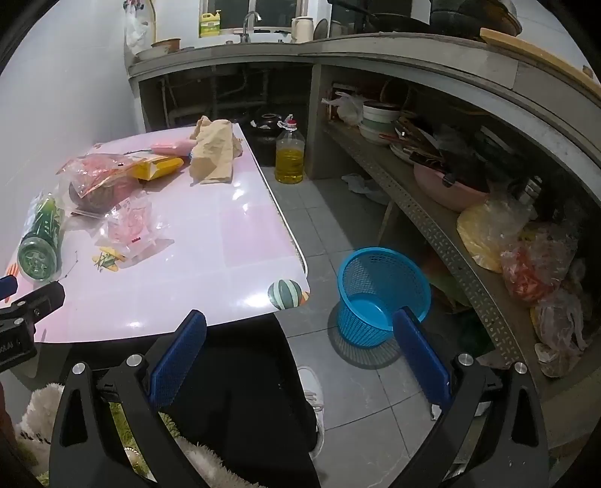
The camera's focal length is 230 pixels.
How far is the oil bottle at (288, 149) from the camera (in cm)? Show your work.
Physical size: about 15.1 cm
Endpoints: (275, 149), (304, 150)
Apparent size = sqrt((304 - 275)^2 + (150 - 149)^2) = 29 px
Distance = focal length * physical size / apparent size = 230 * 15.1 / 29 = 119.8 cm
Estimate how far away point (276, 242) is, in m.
0.248
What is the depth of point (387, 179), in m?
0.651
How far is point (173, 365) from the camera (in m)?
0.070
